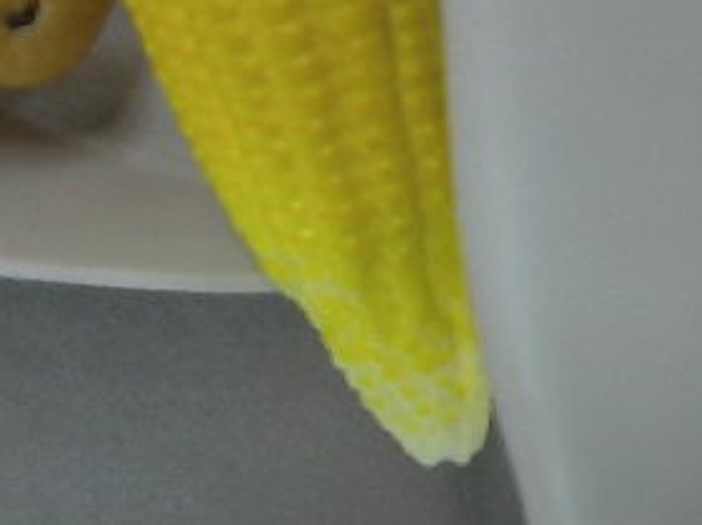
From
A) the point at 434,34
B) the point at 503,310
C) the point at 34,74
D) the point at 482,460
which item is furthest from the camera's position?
the point at 482,460

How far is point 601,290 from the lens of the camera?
10.0 cm

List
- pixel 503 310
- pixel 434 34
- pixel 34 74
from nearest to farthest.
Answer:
pixel 503 310
pixel 434 34
pixel 34 74

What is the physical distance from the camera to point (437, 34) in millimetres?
131

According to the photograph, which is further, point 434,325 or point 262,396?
point 262,396

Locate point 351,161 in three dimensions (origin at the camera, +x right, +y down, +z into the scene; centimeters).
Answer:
(0.0, -1.2, 13.6)

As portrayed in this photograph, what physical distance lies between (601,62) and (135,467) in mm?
180

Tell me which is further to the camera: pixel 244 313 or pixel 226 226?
pixel 244 313

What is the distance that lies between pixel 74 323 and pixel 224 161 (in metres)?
0.11

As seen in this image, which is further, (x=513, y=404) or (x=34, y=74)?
(x=34, y=74)

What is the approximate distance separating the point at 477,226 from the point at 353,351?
0.158ft

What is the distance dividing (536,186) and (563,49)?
0.01m

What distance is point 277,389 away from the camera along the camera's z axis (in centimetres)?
22.8

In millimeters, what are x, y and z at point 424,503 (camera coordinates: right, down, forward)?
(14, 45, 221)

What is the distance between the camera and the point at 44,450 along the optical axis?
0.859ft

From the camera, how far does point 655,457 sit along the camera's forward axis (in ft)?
0.34

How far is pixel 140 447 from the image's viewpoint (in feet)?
0.82

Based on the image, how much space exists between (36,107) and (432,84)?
9.3cm

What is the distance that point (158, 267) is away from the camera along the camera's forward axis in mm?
174

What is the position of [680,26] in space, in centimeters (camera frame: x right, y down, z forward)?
(2.6, -1.9, 9.1)

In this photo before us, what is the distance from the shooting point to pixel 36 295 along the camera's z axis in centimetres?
24.8

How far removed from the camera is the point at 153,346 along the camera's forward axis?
0.24 metres

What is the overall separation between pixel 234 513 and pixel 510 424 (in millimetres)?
144
